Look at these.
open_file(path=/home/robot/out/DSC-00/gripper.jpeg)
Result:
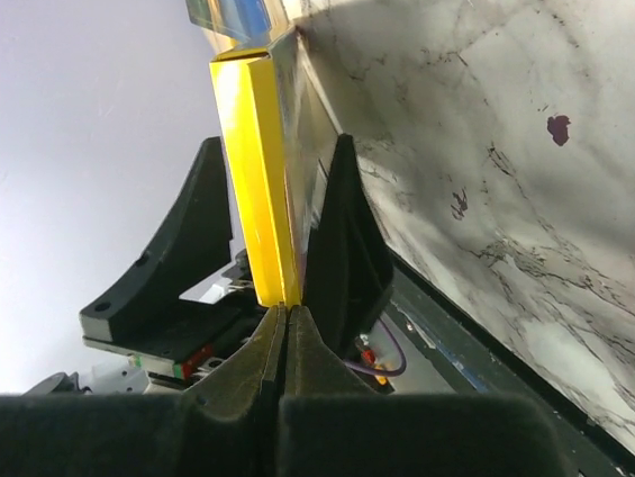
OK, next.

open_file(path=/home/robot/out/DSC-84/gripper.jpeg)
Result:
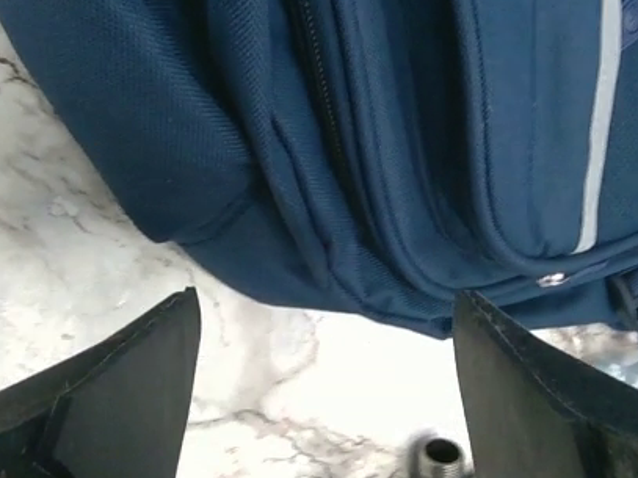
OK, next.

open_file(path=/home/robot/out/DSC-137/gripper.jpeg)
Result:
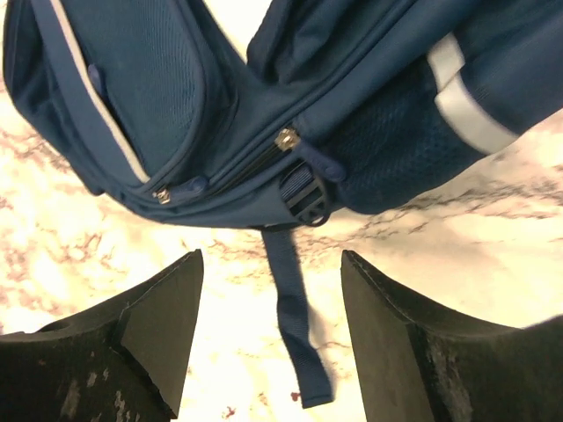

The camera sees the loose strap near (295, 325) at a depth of 261 mm.
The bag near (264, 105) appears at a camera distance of 171 mm.
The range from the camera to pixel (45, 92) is 278 mm.
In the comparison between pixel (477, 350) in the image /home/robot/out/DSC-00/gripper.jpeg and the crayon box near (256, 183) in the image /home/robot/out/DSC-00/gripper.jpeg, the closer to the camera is the crayon box near (256, 183) in the image /home/robot/out/DSC-00/gripper.jpeg.
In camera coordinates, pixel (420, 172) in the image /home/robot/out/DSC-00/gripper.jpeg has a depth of 222 mm.
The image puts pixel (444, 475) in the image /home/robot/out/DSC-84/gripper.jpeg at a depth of 273 mm.
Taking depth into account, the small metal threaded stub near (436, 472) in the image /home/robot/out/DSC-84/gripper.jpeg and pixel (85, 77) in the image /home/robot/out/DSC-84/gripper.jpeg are 224 mm apart.
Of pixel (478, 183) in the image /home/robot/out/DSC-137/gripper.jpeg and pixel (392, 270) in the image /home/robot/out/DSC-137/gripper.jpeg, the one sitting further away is pixel (392, 270) in the image /home/robot/out/DSC-137/gripper.jpeg.
